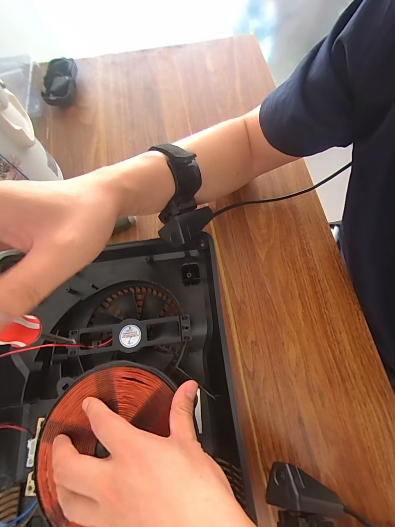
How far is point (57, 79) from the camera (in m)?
0.453
